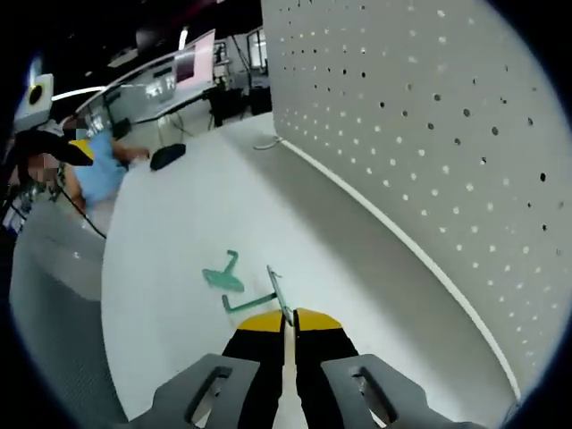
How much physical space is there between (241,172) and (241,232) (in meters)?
0.129

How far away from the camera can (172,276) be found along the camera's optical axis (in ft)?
0.577

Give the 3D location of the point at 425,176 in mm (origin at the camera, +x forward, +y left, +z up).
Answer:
(132, -120, 39)

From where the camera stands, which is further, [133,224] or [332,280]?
[133,224]

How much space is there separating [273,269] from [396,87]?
20.4 centimetres

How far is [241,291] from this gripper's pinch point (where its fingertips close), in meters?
0.066

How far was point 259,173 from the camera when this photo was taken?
0.287m

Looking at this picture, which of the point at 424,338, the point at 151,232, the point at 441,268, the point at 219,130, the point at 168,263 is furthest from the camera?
the point at 219,130

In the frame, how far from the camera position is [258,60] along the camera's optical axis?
11.841ft

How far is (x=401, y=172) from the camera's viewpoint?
15.5 cm

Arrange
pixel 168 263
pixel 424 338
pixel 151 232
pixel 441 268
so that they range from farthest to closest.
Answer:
pixel 151 232 → pixel 168 263 → pixel 441 268 → pixel 424 338

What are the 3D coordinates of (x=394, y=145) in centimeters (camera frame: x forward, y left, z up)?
(14.8, -9.9, 7.2)

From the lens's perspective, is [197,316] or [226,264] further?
[226,264]

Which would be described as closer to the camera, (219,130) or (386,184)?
(386,184)

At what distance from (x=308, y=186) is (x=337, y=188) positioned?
4.0 cm

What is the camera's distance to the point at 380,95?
13.0 cm

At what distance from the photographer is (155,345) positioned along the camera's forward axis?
122 mm

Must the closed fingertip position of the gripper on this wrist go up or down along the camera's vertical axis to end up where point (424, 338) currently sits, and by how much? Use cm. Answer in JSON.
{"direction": "down", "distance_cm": 5.1}

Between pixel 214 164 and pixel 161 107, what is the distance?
47.4 cm

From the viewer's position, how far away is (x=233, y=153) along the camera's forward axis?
346mm

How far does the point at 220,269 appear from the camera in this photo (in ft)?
0.595

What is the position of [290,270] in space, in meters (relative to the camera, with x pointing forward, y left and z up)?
(0.177, -0.001, -0.047)

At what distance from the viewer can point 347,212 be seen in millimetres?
222

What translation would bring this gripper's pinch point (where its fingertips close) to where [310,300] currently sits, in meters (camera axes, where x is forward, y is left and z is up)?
(0.029, -0.007, -0.015)

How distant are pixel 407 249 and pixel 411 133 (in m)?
0.123

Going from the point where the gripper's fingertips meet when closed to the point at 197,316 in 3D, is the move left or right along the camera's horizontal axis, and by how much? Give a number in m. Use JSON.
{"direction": "left", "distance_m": 0.099}
